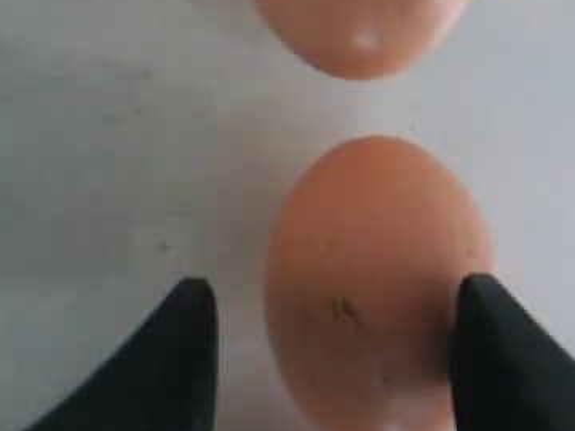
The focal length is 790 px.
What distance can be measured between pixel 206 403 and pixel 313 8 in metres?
0.055

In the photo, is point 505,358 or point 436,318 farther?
point 436,318

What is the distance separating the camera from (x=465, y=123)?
170mm

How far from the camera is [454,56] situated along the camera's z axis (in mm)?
164

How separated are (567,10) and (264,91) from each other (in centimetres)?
7.5

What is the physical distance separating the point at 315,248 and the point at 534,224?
0.284ft

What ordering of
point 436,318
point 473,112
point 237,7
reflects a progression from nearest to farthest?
point 436,318
point 237,7
point 473,112

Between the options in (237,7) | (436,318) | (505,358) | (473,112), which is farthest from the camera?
(473,112)

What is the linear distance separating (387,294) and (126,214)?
0.056m

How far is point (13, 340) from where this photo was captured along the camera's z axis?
0.484ft

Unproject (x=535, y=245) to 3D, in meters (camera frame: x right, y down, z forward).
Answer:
(0.060, 0.007, 0.189)

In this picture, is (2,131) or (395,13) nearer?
(395,13)

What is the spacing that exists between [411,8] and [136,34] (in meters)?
0.054

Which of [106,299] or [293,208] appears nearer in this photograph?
[293,208]

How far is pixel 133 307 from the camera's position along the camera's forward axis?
154 millimetres

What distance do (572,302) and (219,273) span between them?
9.5 cm

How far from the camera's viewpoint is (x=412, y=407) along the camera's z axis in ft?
0.389

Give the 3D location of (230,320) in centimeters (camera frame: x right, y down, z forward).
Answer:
(-1.1, 2.1, 16.4)

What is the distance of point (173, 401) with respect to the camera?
0.298 ft

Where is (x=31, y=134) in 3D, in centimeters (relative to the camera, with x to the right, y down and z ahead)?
(-4.3, -1.4, 13.7)

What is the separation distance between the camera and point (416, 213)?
0.398 ft

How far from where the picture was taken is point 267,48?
148 mm

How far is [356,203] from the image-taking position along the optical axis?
4.77 inches
